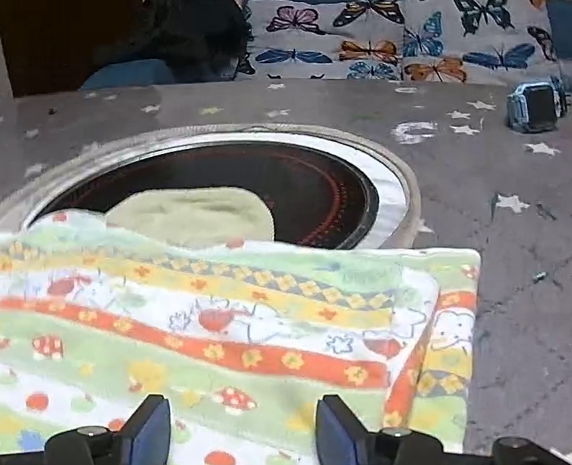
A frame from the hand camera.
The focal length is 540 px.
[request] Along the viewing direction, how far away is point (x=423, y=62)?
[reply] The depth is 180.6 centimetres.
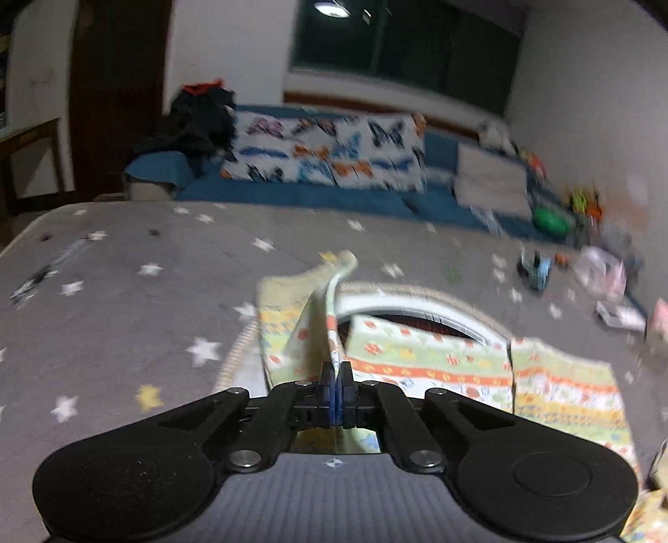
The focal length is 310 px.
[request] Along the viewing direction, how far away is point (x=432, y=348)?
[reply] The depth is 27.3 centimetres.
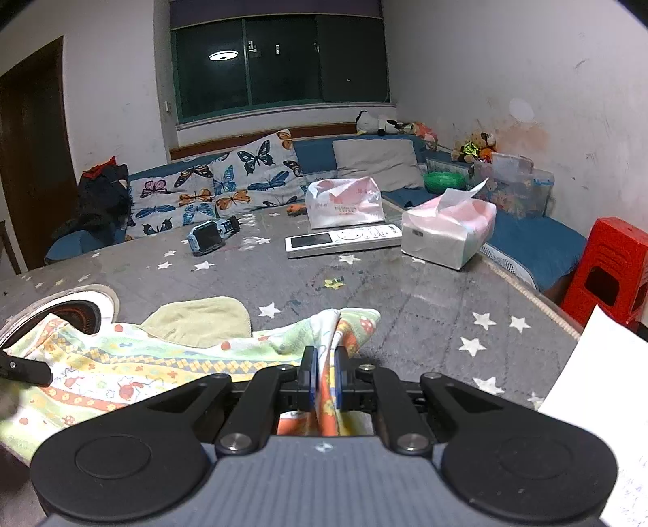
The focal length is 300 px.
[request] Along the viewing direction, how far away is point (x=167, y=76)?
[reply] The depth is 180.8 centimetres.
